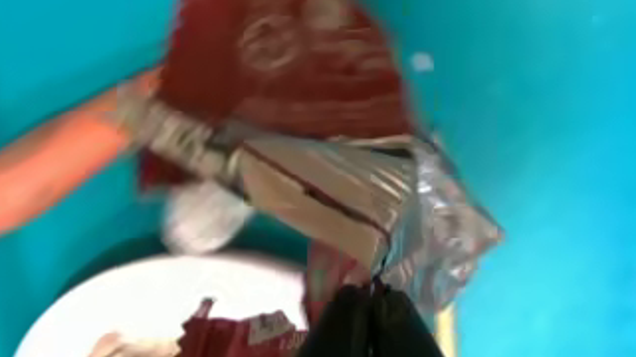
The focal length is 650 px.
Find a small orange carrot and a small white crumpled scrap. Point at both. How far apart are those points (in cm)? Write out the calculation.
Small orange carrot: at (44, 171), depth: about 22.6 cm
Small white crumpled scrap: at (199, 213), depth: about 22.3 cm
Gap across the image: about 5.7 cm
Depth gap = 22.6 - 22.3 = 0.3 cm
Straight-line distance = sqrt(gap across the image^2 + depth gap^2) = sqrt(5.7^2 + 0.3^2) = 5.7 cm
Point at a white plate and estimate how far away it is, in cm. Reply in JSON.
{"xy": [62, 346], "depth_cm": 26.4}
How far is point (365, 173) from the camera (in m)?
0.110
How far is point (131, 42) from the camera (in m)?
0.236
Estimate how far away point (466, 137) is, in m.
0.236
